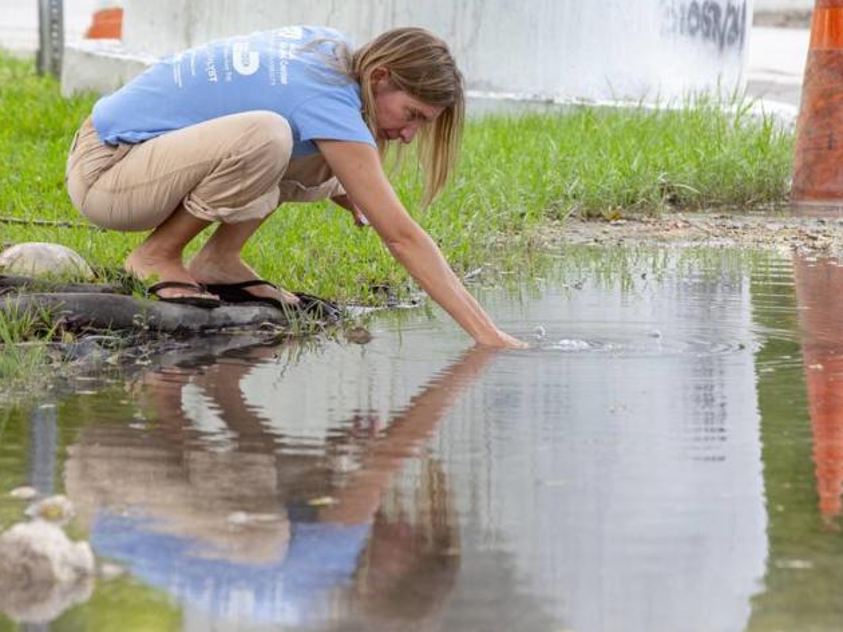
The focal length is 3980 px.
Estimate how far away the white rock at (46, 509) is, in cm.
745.7
